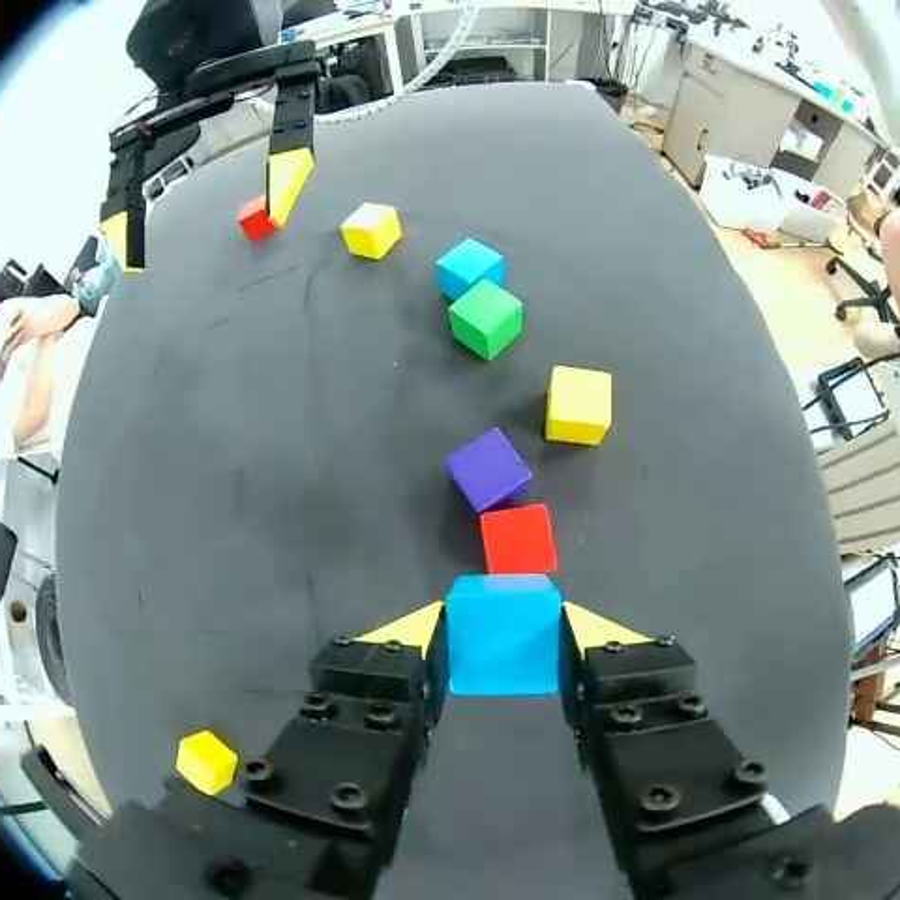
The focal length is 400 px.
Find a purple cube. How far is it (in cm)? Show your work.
Location: (488, 469)
Edge pixels: (469, 441), (510, 502)
Size in the image = √((510 − 469)² + (502 − 441)²) = 73 px
Real size ≈ 3.4 cm
Depth = focal length × real size / size in the image = 400 × 3.4 / 73 = 18.6 cm
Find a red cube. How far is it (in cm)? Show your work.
Location: (518, 540)
Edge pixels: (485, 545), (554, 536)
Size in the image = √((554 − 485)² + (545 − 536)²) = 70 px
Real size ≈ 3.0 cm
Depth = focal length × real size / size in the image = 400 × 3.0 / 70 = 17.1 cm
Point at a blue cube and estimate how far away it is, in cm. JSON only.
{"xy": [503, 632], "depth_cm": 9.8}
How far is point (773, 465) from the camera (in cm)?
21.1
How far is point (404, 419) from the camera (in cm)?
22.1
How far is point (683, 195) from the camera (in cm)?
28.9
